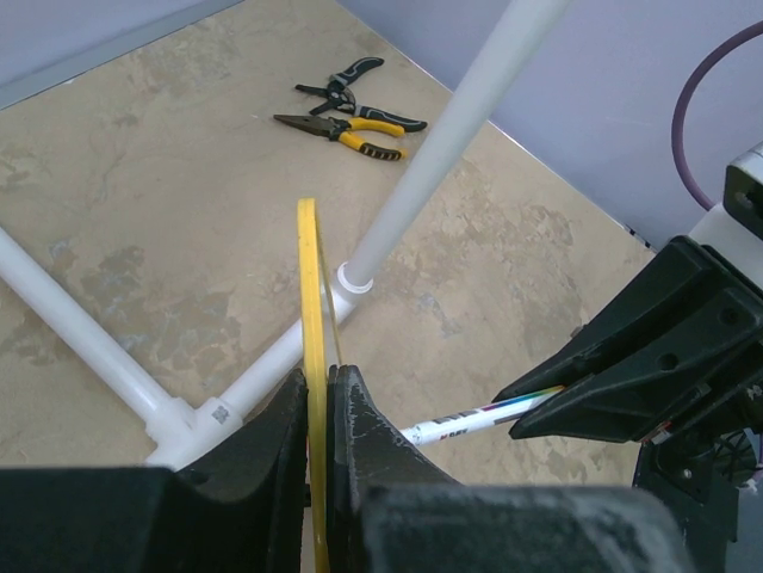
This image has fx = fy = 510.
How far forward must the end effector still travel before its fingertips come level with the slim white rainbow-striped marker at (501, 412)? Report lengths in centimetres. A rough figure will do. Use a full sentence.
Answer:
The along-axis distance from the fingertips to the slim white rainbow-striped marker at (501, 412) works out to 4 centimetres.
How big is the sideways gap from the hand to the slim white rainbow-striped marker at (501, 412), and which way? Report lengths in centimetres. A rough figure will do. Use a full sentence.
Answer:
With respect to the gripper tips, the lateral displacement of the slim white rainbow-striped marker at (501, 412) is 8 centimetres to the right.
